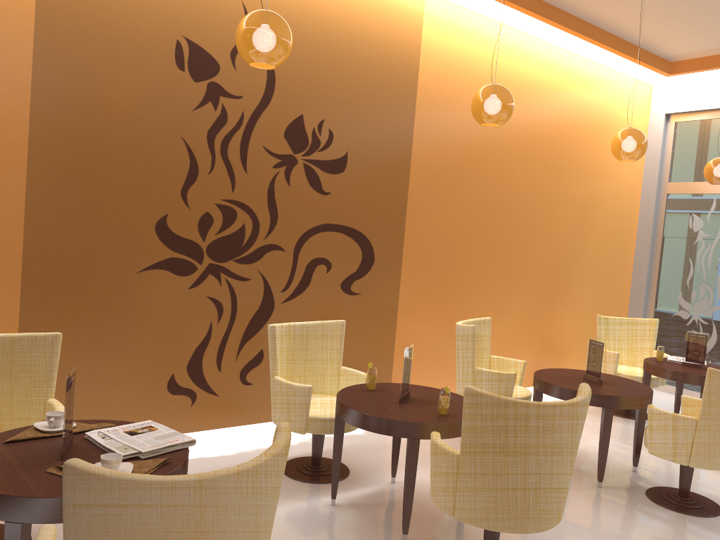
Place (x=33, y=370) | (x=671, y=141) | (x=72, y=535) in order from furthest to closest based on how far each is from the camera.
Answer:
(x=671, y=141) → (x=33, y=370) → (x=72, y=535)

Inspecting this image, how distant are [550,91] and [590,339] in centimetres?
311

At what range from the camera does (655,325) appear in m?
6.80

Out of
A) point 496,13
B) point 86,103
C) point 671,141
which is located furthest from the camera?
point 671,141

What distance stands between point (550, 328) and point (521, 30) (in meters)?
3.28

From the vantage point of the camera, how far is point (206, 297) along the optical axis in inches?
181

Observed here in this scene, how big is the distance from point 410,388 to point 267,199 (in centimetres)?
183

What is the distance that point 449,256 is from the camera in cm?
608

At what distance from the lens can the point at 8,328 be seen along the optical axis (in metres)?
3.82

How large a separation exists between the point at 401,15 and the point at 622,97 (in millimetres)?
3601

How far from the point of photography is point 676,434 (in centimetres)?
406

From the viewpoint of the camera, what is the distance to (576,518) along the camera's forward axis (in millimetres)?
3927

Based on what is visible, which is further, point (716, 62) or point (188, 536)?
point (716, 62)

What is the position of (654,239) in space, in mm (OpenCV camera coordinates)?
(3787, -394, 8025)

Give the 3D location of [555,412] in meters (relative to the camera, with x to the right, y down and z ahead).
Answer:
(0.88, 0.64, 2.81)

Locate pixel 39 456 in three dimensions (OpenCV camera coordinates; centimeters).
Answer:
(-128, 75, 249)

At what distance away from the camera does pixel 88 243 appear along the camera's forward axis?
4.06m

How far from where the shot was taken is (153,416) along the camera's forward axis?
4.43 meters

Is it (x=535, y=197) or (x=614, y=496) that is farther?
(x=535, y=197)

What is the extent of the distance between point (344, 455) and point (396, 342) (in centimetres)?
138

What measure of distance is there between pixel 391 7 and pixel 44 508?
4650 mm

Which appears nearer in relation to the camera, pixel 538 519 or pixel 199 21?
pixel 538 519

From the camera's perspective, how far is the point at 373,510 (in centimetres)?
380
